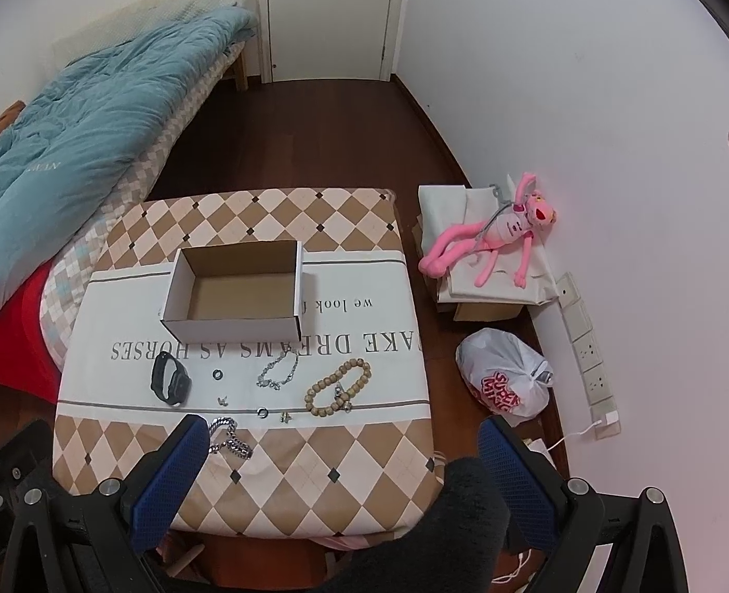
(1) Quick one: depth of the open box seen at column 236, row 297? In cm, please.
Solution: Estimated at 44.6 cm.
(2) Quick one: depth of point column 426, row 64? In cm, please.
Solution: Estimated at 143.3 cm.
(3) Quick one: depth of point column 182, row 171? In cm, please.
Solution: Estimated at 127.2 cm.
(4) Quick one: depth of point column 499, row 156? In cm, please.
Solution: Estimated at 100.3 cm.
(5) Quick one: depth of point column 139, row 311? In cm, please.
Solution: Estimated at 41.6 cm.
(6) Quick one: depth of point column 451, row 325? In cm, please.
Solution: Estimated at 98.6 cm.
(7) Is point column 241, row 425 less than 10 cm away from where the picture was taken?
Solution: No
